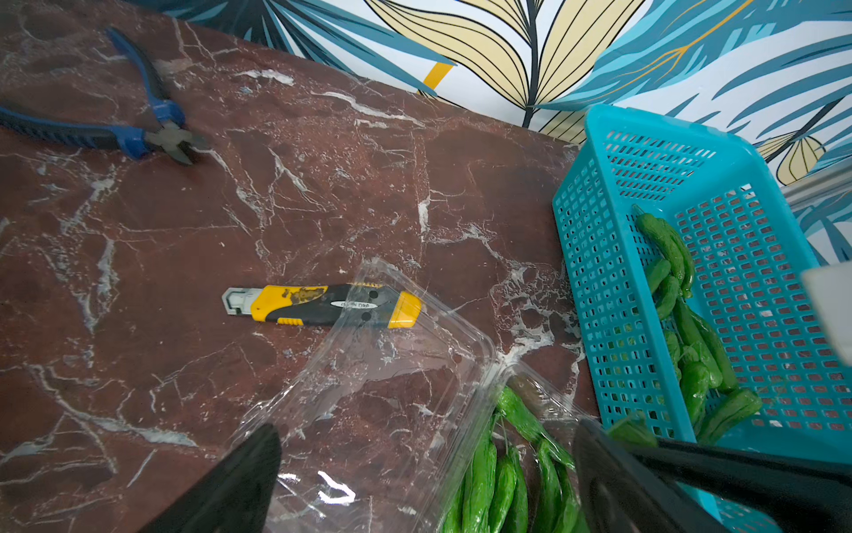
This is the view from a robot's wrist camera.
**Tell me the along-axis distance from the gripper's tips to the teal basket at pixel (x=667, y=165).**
About 31.9 centimeters.

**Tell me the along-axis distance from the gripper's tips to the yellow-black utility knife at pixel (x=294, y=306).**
About 13.7 centimeters.

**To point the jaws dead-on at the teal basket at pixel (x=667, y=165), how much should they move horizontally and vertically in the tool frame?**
Right by 30.0 centimeters and up by 2.5 centimeters.

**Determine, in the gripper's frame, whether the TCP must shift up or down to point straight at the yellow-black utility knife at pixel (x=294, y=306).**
Down.

